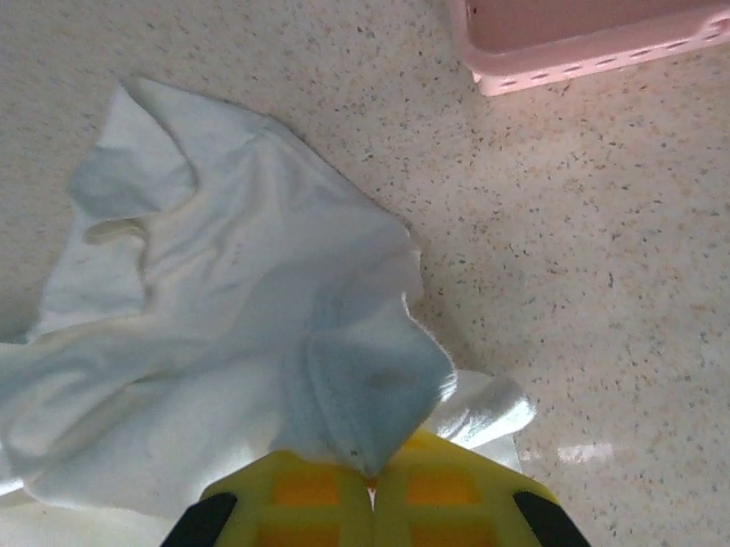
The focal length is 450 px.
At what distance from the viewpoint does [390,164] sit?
262mm

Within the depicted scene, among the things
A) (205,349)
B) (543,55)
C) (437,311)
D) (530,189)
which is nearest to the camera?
(543,55)

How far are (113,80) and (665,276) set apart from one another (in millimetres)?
363

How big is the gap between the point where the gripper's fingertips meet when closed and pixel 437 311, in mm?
178

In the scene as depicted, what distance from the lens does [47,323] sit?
1.028 feet

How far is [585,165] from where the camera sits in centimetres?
23.7

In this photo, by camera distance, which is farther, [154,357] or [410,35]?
[154,357]

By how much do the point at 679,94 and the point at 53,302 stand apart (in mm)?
408

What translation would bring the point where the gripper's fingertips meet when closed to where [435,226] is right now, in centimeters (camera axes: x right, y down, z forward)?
(3.8, -6.5, 16.7)

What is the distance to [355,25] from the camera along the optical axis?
258 millimetres

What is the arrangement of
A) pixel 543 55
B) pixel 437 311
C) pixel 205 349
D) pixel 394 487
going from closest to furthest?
pixel 394 487
pixel 543 55
pixel 437 311
pixel 205 349

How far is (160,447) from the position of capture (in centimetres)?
27.3

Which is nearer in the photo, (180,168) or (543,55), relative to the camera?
(543,55)

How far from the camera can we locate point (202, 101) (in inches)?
11.28

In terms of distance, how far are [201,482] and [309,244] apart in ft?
0.513

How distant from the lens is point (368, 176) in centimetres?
26.6

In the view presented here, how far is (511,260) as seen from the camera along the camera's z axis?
25.2 centimetres

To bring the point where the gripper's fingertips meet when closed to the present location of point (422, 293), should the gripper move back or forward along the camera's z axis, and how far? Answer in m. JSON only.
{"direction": "forward", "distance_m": 0.173}

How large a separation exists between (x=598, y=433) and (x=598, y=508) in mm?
46

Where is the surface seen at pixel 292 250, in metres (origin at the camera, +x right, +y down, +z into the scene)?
(-0.047, -0.018, 0.282)

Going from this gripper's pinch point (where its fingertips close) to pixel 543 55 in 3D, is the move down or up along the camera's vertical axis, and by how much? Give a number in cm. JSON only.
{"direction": "up", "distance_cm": 11.7}

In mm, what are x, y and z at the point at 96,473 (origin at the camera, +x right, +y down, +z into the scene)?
(-173, 125, 282)

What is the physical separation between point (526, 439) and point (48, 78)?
0.402 metres

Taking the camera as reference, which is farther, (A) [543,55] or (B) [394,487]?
(A) [543,55]

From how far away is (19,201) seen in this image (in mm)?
333

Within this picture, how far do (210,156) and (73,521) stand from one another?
306 millimetres

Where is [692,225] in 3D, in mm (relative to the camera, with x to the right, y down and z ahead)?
(168, -27, 228)
